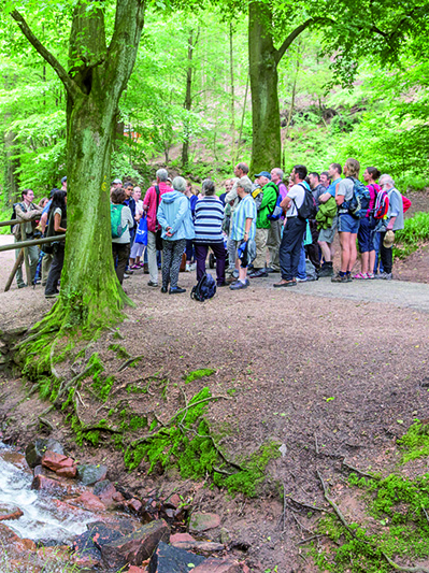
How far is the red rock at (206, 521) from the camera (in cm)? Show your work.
Opposite edges: (189, 521), (220, 523)
Real span ≈ 27.4 cm
Span in pixels = √((220 − 189)² + (523 − 521)²) = 31 px
Focal length ≈ 530 px
Depth = focal length × real span / span in pixels = 530 × 27.4 / 31 = 468.5 cm
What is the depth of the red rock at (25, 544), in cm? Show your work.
Opposite edges: (11, 542), (36, 547)
Real span ≈ 22.5 cm
Span in pixels = √((36 − 11)² + (547 − 542)²) = 25 px
Depth = focal length × real span / span in pixels = 530 × 22.5 / 25 = 477.0 cm
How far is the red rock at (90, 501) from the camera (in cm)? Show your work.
Opposite edges: (81, 492), (103, 510)
Real span ≈ 29.1 cm
Span in pixels = √((103 − 81)² + (510 − 492)²) = 28 px
Depth = focal length × real span / span in pixels = 530 × 29.1 / 28 = 550.8 cm
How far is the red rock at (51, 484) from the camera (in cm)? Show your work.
Opposite edges: (32, 480), (67, 491)
Real span ≈ 39.3 cm
Span in pixels = √((67 − 32)² + (491 − 480)²) = 37 px
Depth = focal length × real span / span in pixels = 530 × 39.3 / 37 = 562.9 cm
